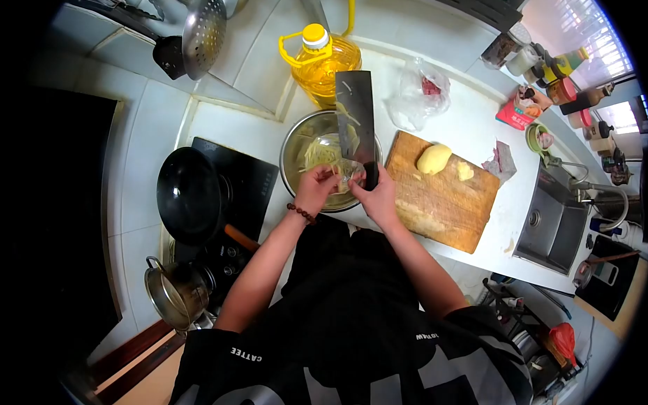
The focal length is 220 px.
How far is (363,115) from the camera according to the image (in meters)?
0.37

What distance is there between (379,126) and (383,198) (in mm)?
311

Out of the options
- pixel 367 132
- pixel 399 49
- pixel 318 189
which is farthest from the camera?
pixel 399 49

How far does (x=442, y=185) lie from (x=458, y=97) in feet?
1.02

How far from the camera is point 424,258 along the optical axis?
1.267 ft

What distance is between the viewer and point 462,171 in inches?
21.83

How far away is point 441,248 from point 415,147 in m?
0.33

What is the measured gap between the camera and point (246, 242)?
1.785 feet

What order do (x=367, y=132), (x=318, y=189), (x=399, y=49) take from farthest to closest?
(x=399, y=49) > (x=318, y=189) > (x=367, y=132)

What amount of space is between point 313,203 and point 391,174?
300 mm

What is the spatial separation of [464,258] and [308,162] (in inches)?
23.78

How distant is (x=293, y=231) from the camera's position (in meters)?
0.40

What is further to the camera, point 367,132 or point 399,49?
point 399,49

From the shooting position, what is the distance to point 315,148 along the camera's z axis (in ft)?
2.15

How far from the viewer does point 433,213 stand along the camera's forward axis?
0.59 m

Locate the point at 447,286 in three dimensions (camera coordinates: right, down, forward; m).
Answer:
(0.240, 0.167, 0.347)

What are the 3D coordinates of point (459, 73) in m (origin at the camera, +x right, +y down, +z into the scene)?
(0.444, -0.422, 0.504)

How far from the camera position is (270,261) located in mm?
363

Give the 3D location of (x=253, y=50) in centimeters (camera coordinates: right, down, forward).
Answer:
(-16.7, -34.8, 38.4)

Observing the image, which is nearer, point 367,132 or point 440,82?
point 367,132

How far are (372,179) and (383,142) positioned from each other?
0.26 metres

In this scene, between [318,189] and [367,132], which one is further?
[318,189]

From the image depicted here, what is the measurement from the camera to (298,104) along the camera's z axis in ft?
2.21
